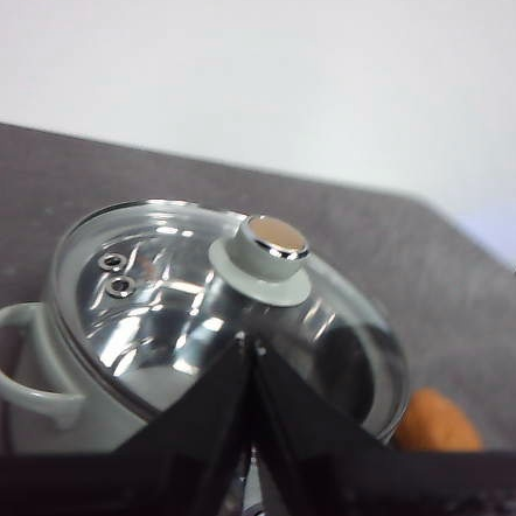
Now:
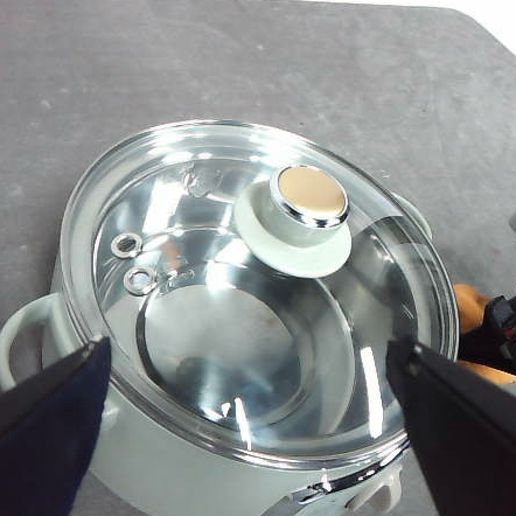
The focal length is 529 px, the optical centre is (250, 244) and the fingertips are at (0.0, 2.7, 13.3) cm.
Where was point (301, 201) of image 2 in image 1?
[269, 239]
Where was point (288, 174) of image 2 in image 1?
[259, 221]
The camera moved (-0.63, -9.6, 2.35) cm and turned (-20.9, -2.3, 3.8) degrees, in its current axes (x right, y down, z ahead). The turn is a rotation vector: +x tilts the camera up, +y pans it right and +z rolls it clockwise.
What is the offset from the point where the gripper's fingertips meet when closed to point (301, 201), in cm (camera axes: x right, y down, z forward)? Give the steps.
Same point in image 1: (269, 239)
Lens distortion: small
Without the rotation = (269, 239) rotated by (20.9, 2.3, -3.8) degrees = (286, 34)
Disparity in y = 34 - 201 = -167 px
Pixels from centre = 34 - 244 = -210 px
Depth = (focal length · move down - pixels from centre · move ahead) / disparity = (529 · (-9.6) - (-210) · 2.35) / (-167) = (-5078.4 - (-493.5)) / (-167) = -4584.9 / (-167) = 27.5 cm
Right of the camera = (x - centre x) · depth / focal length = (301 - 250) · 27.5 / 529 = 2.7 cm
Down from the camera = (y - centre y) · depth / focal length = (201 - 244) · 27.5 / 529 = -2.2 cm
Offset = (right, down, depth) - fingertips = (2.7, -2.2, 27.5) - (0.0, 2.7, 13.3) = (2.7, -4.9, 14.2) cm
Between the fingers? no
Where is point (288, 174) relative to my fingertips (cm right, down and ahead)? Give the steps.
Same point in image 1: (259, 221)
Lens distortion: small
Without the rotation = (259, 221) rotated by (20.9, 2.3, -3.8) degrees = (274, 14)
Disparity in y = 14 - 174 = -160 px
Pixels from centre = 14 - 244 = -230 px
Depth = (focal length · move down - pixels from centre · move ahead) / disparity = (529 · (-9.6) - (-230) · 2.35) / (-160) = (-5078.4 - (-540.5)) / (-160) = -4537.9 / (-160) = 28.4 cm
Right of the camera = (x - centre x) · depth / focal length = (288 - 250) · 28.4 / 529 = 2.0 cm
Down from the camera = (y - centre y) · depth / focal length = (174 - 244) · 28.4 / 529 = -3.8 cm
Offset = (right, down, depth) - fingertips = (2.0, -3.8, 28.4) - (0.0, 2.7, 13.3) = (2.0, -6.5, 15.1) cm
Between the fingers? no
